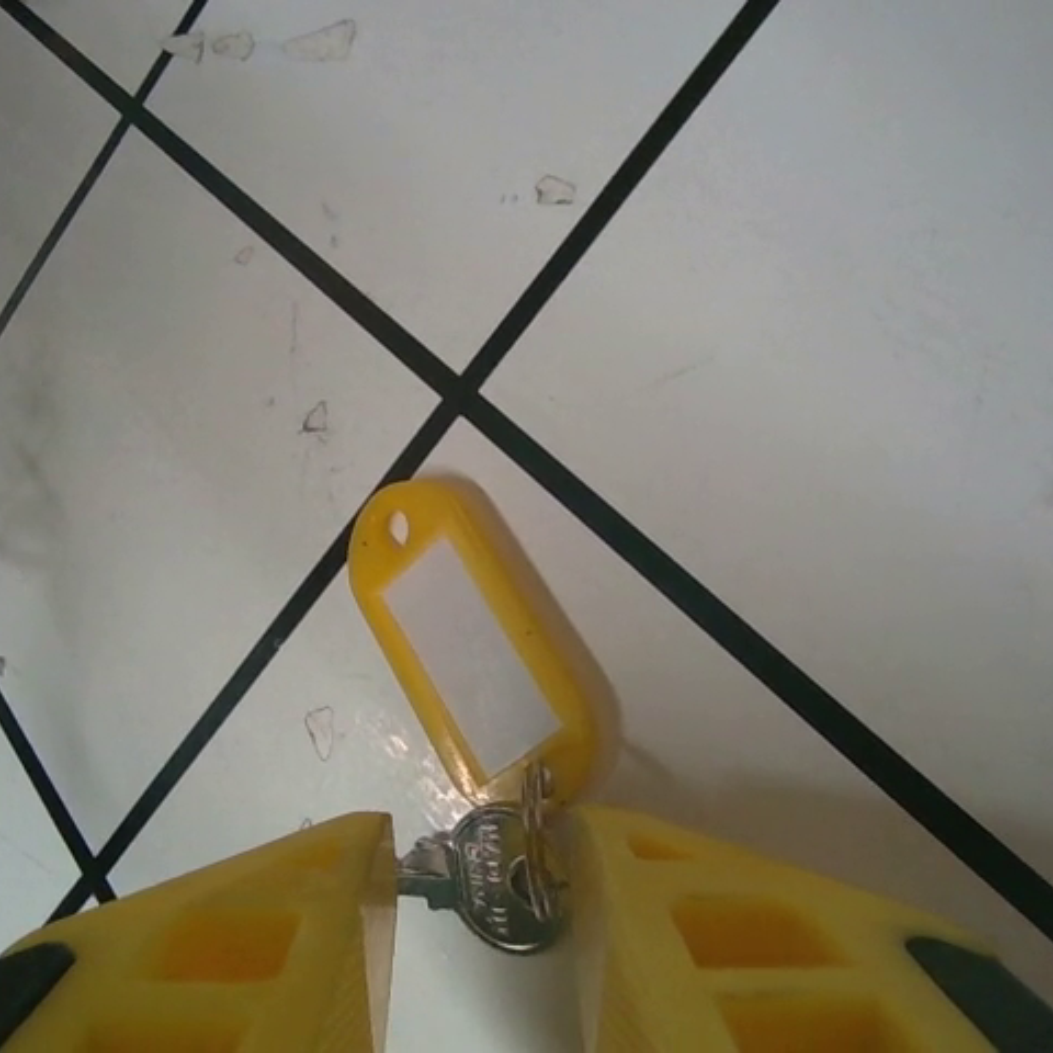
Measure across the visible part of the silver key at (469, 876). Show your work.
Actual span ~ 1.5 cm
Edge pixels: (452, 832), (499, 948)
Apparent span = sqrt((499 - 452)**2 + (948 - 832)**2) = 125 px
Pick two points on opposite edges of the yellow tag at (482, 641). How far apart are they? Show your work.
Actual span ~ 2.3 cm
Edge pixels: (402, 684), (554, 604)
Apparent span = sqrt((554 - 402)**2 + (684 - 604)**2) = 172 px
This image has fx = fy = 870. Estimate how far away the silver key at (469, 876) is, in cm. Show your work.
Depth = focal length * actual span / apparent span = 870 * 1.5 / 125 = 10.4 cm
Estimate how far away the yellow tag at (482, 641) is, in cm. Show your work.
Depth = focal length * actual span / apparent span = 870 * 2.3 / 172 = 11.6 cm
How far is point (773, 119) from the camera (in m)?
0.11
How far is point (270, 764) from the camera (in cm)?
12.9
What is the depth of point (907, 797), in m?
0.09
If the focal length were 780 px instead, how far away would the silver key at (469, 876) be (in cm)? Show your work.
Depth = focal length * actual span / apparent span = 780 * 1.5 / 125 = 9.4 cm
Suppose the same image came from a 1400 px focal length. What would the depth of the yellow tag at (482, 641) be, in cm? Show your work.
Depth = focal length * actual span / apparent span = 1400 * 2.3 / 172 = 18.7 cm
